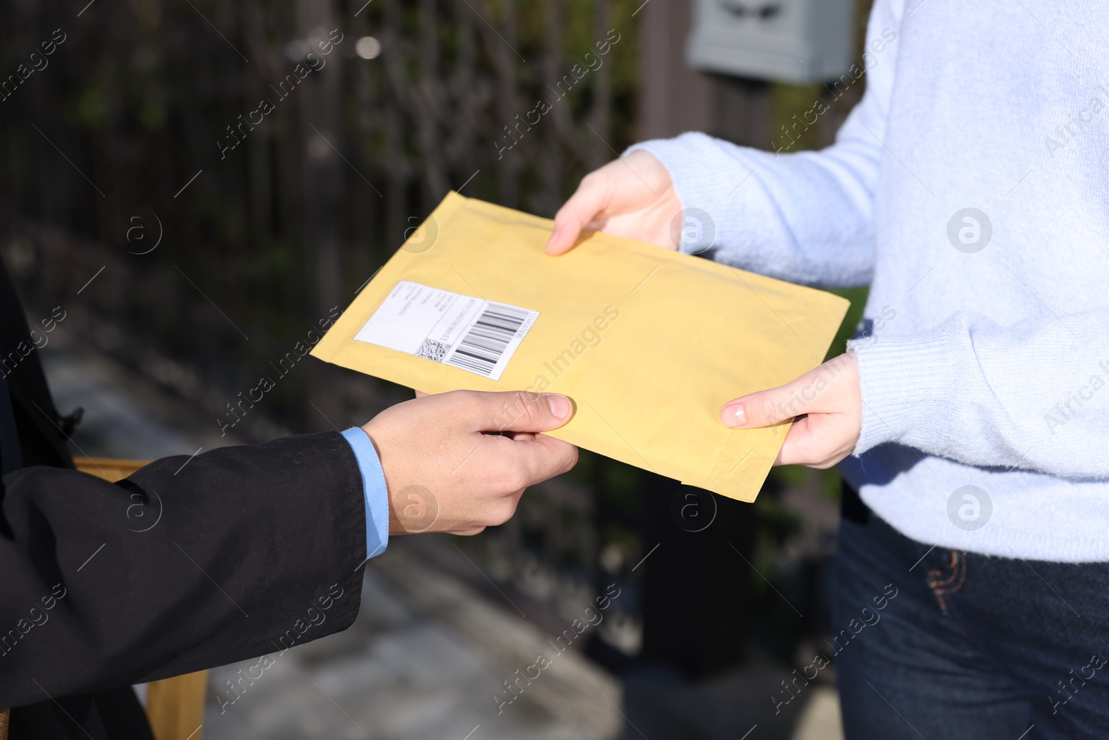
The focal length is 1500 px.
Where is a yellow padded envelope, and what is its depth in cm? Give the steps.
Position in the image: (591, 335)
Endpoints: (365, 286), (813, 366)
Span in the image = √((813 - 365)² + (366 - 286)²) = 455 px
Actual span ≈ 27.8 cm
Distance from the camera = focal length · actual span / span in the image = 1500 · 27.8 / 455 = 91.6 cm
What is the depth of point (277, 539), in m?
0.823
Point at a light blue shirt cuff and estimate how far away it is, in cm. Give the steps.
Position in the image: (371, 490)
Endpoints: (360, 427), (382, 551)
Span in the image = √((382 - 360)² + (551 - 427)²) = 126 px
Actual span ≈ 7.2 cm
Distance from the camera = focal length · actual span / span in the image = 1500 · 7.2 / 126 = 85.7 cm
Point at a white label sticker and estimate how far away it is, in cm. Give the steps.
Position in the image: (449, 327)
Endpoints: (369, 318), (522, 338)
Span in the image = √((522 - 369)² + (338 - 318)²) = 154 px
Actual span ≈ 9.5 cm
Distance from the camera = focal length · actual span / span in the image = 1500 · 9.5 / 154 = 92.5 cm
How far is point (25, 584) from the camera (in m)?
0.762
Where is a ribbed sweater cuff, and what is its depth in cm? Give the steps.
Position in the image: (904, 388)
Endpoints: (861, 454), (925, 334)
Span in the image = √((925 - 861)² + (454 - 334)²) = 136 px
Actual span ≈ 7.5 cm
Distance from the camera = focal length · actual span / span in the image = 1500 · 7.5 / 136 = 82.7 cm
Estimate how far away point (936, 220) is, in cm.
92.2
